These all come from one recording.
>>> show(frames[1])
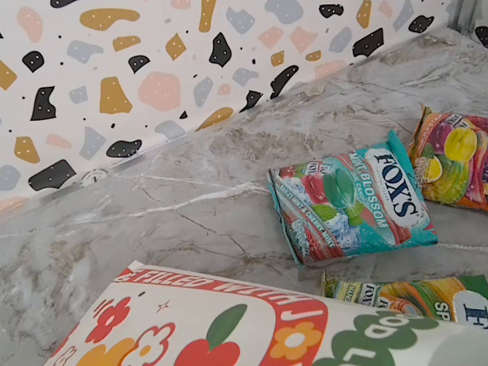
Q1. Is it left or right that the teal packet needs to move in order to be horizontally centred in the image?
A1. left

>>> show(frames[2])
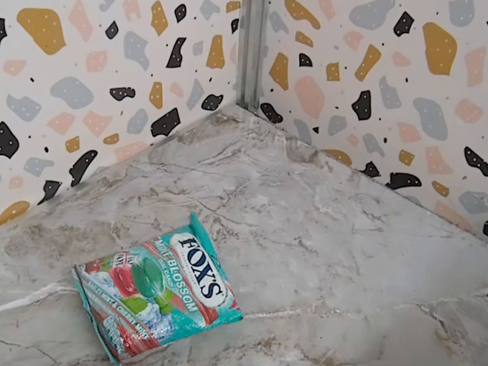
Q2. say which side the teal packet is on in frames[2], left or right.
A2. left

